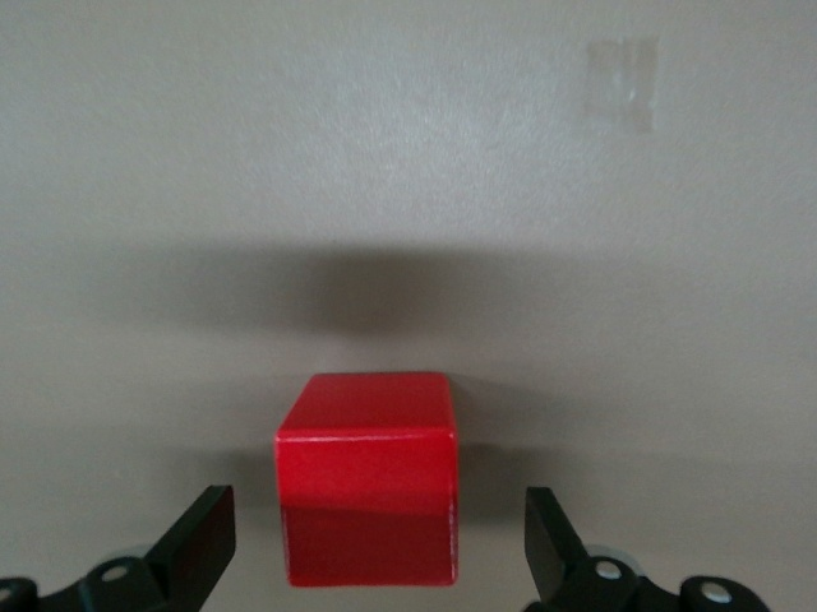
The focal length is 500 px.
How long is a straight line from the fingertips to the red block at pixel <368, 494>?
roughly 3.2 centimeters
